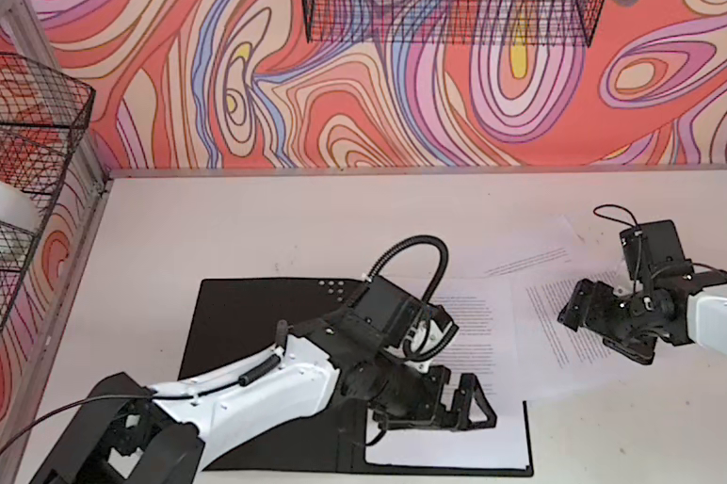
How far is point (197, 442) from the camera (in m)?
0.468
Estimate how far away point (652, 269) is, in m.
0.768
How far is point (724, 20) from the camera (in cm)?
106.5
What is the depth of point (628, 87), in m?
1.157
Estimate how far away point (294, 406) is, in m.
0.595
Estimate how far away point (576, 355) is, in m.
1.001
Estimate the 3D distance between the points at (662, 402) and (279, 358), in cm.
60.7
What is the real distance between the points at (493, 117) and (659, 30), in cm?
29.5
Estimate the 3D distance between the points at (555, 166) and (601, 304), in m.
0.466
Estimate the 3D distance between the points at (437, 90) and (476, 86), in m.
0.065
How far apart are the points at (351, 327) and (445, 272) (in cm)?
14.0
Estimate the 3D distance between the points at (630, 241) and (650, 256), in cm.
3.4
